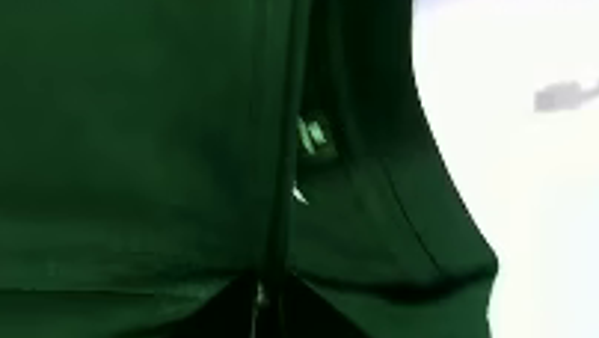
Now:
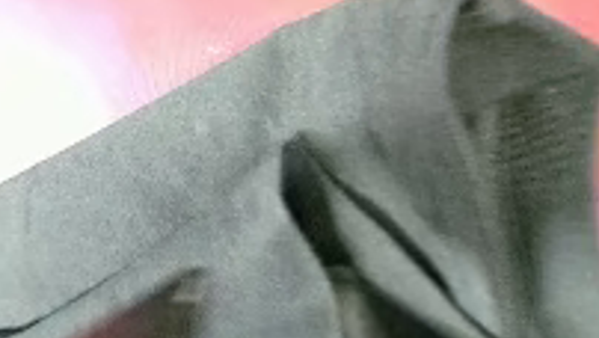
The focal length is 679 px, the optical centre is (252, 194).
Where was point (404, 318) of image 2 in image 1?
on the gripper
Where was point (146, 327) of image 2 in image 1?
on the gripper
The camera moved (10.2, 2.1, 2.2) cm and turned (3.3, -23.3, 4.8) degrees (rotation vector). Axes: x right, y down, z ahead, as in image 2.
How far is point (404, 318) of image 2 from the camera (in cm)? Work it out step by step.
In image 1: it moves with the camera, so can't triangulate
Estimated depth ≈ 13.3 cm
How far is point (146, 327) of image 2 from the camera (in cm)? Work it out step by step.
In image 1: it moves with the camera, so can't triangulate
Estimated depth ≈ 12.5 cm
